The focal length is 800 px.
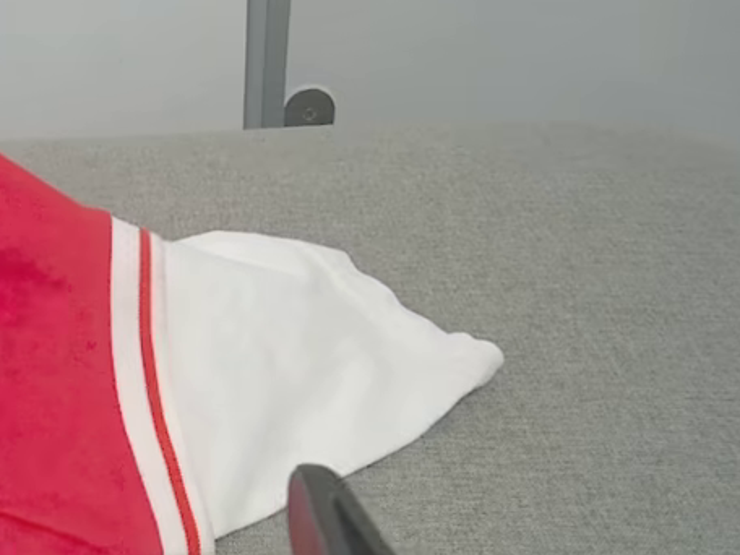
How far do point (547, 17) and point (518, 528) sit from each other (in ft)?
1.917

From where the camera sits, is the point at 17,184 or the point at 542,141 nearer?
the point at 17,184

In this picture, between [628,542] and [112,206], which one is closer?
[628,542]

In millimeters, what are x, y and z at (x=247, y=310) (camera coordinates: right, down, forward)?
(-40, 11, 274)

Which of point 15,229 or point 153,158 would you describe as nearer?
point 15,229

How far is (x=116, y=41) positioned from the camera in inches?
23.72

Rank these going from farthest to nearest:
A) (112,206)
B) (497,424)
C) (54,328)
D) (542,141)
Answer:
(542,141)
(112,206)
(497,424)
(54,328)

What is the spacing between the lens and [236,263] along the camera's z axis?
0.285 meters

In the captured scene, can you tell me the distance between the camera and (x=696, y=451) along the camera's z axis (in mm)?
293

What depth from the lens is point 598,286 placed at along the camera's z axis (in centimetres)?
35.7

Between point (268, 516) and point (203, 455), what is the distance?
0.086 ft

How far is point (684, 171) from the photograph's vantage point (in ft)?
1.495

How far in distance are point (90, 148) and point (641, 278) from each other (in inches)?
10.14

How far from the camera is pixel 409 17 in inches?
28.52

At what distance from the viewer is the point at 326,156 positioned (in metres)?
0.420

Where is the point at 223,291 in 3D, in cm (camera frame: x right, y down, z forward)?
(-4.9, 0.4, 27.4)

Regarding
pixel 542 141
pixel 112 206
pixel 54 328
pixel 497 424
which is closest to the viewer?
pixel 54 328

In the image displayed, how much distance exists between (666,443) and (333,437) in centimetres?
10.7

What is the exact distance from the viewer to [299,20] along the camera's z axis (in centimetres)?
70.0

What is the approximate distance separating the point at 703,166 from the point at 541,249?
0.445 ft

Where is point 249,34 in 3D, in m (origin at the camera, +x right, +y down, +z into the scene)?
(-0.093, -0.188, 0.641)

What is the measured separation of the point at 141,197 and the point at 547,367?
18.5cm

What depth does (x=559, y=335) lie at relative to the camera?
0.328 meters
